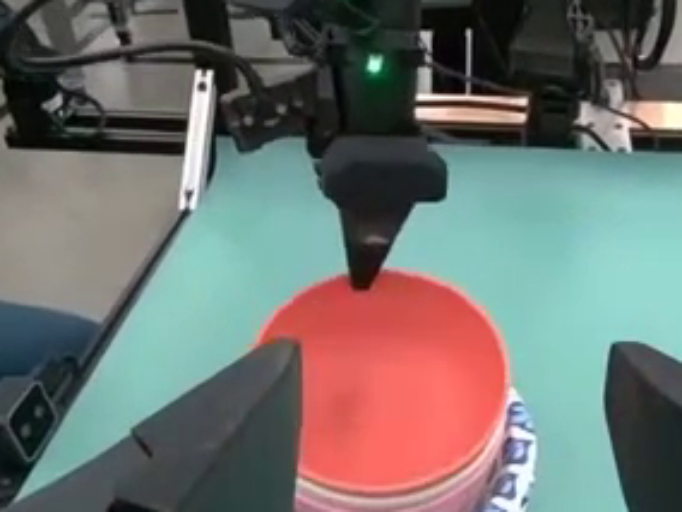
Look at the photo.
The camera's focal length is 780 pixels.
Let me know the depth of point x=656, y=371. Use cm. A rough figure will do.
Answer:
about 9 cm
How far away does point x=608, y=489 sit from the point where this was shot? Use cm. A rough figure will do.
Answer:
about 49 cm
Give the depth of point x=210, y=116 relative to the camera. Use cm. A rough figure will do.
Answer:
about 86 cm
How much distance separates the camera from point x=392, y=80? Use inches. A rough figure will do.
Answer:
about 17 in
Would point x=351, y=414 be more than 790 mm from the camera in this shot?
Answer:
no
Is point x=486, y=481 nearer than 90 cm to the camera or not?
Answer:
yes
